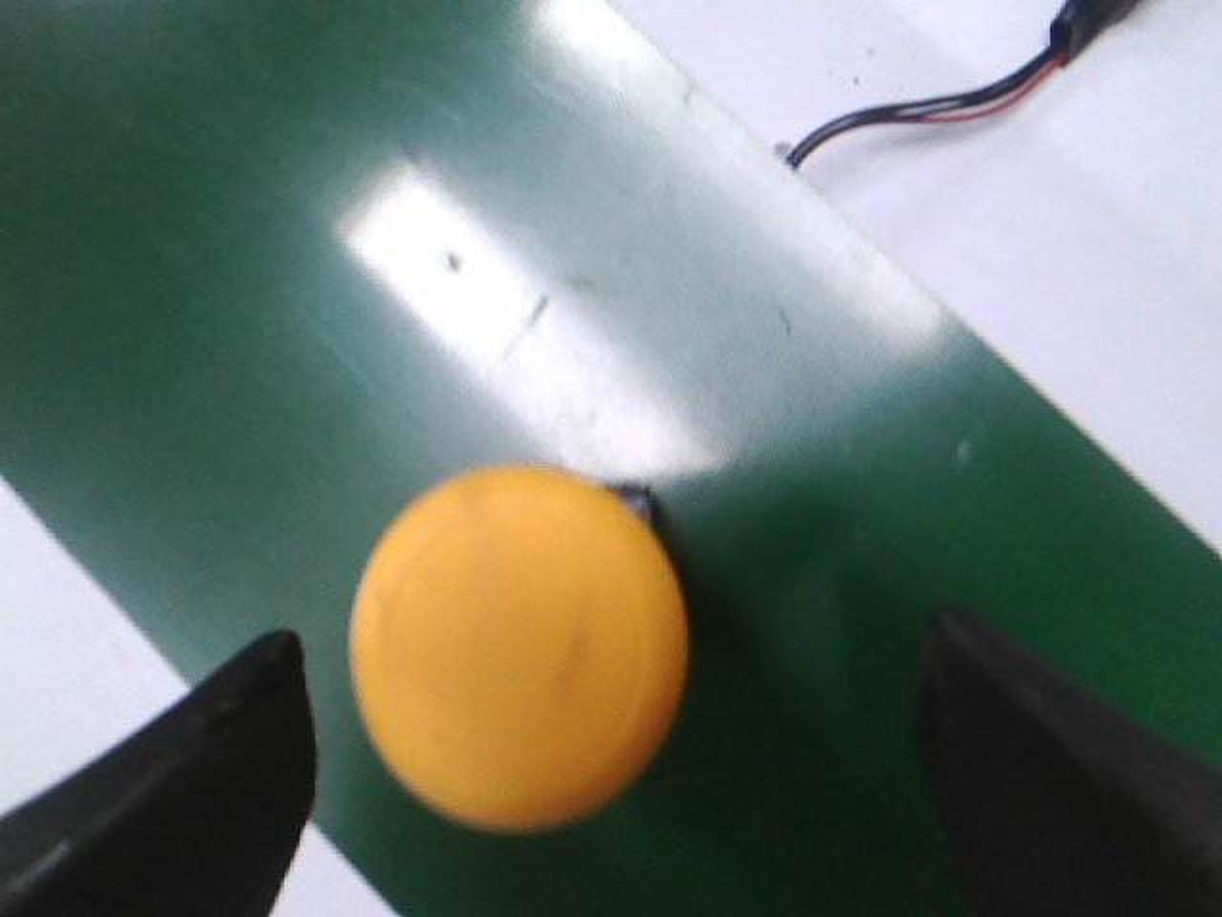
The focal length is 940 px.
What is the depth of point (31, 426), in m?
0.186
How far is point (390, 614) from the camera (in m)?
0.106
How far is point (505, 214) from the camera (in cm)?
18.3
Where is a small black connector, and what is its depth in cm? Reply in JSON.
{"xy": [1066, 29], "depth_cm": 24.6}
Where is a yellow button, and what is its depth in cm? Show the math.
Location: (520, 625)
Endpoints: (518, 467), (518, 830)
Apparent span = 830 − 467 = 363 px
Physical span ≈ 4.0 cm
Distance from the camera = focal length × physical span / apparent span = 940 × 4.0 / 363 = 10.4 cm
